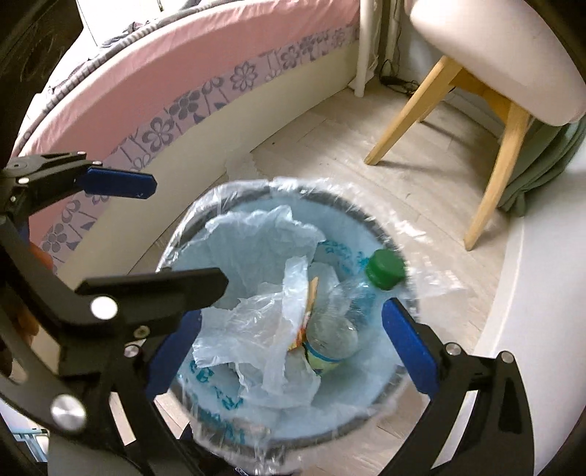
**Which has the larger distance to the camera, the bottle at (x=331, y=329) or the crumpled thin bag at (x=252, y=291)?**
The crumpled thin bag, it's more distant.

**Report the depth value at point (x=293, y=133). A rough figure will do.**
It's about 70 cm away.

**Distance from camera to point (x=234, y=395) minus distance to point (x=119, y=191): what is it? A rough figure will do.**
It's 8 cm farther away.

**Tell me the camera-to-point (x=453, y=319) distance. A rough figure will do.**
15 cm.

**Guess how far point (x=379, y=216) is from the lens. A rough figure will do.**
19 cm.

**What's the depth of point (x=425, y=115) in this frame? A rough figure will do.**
About 67 cm from the camera.

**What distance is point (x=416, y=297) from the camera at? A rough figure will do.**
About 16 cm.

